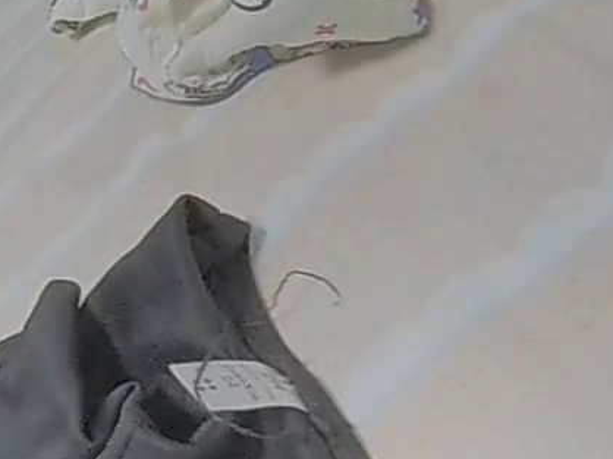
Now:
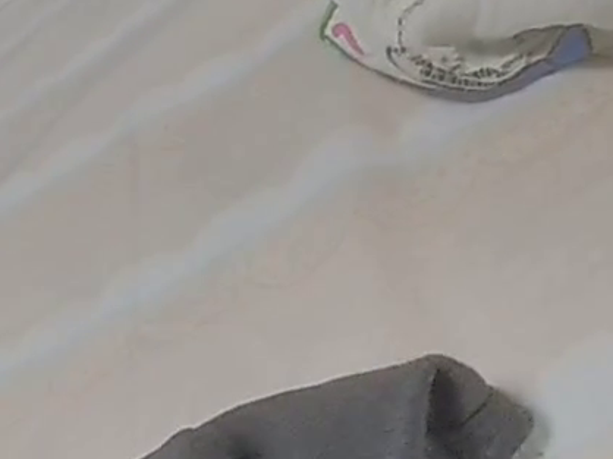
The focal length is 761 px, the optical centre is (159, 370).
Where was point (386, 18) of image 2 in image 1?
[161, 68]
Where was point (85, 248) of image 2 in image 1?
[18, 243]
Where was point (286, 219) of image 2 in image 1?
[130, 189]
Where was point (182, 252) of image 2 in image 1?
[76, 224]
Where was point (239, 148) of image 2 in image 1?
[99, 163]
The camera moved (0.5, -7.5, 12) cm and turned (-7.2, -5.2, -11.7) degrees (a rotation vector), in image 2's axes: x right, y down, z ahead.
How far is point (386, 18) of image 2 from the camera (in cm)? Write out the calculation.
In image 1: (161, 68)
Lens distortion: too large to triangulate
Depth by eye ≈ 15.2 cm
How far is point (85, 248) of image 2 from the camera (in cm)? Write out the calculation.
In image 1: (18, 243)
Lens distortion: small
With the camera's turn undone = (18, 243) rotated by (7.2, 5.2, 11.7) degrees = (124, 125)
Shift in y = 125 - 248 = -123 px
Pixels from centre = 125 - 370 = -245 px
Depth = (focal length · move down - pixels from centre · move ahead) / shift = (761 · (-7.5) - (-245) · 12) / (-123) = (-5707.5 - (-2940)) / (-123) = -2767.5 / (-123) = 22.5 cm
